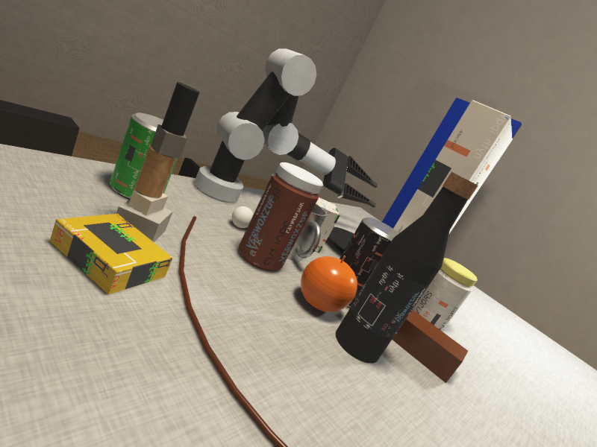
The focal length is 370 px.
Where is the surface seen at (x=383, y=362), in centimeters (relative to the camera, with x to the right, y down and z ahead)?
(10.2, 16.8, 44.7)

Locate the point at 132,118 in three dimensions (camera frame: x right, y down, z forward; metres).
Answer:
(-0.220, -0.140, 0.492)

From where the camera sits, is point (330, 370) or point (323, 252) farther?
point (323, 252)

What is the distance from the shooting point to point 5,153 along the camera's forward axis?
47.6cm

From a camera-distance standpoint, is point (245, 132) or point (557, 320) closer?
point (245, 132)

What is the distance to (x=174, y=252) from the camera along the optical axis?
45.0cm

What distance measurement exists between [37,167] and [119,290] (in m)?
0.257

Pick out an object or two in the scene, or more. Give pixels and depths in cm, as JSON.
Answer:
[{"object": "cylinder", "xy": [180, 109], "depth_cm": 40.1}, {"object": "bottle", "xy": [402, 275], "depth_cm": 39.4}, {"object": "jar", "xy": [445, 293], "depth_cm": 58.5}]

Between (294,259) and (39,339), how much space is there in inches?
14.68

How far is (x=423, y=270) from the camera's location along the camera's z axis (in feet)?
1.278

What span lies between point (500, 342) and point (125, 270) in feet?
2.189

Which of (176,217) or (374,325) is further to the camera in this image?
(176,217)

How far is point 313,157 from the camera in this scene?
783mm

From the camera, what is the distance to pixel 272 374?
343 millimetres

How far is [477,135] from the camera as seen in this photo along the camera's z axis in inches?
19.29

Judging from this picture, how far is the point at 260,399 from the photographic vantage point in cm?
31.0

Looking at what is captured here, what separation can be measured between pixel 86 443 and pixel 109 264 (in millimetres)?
153

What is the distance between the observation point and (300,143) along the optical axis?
29.86 inches
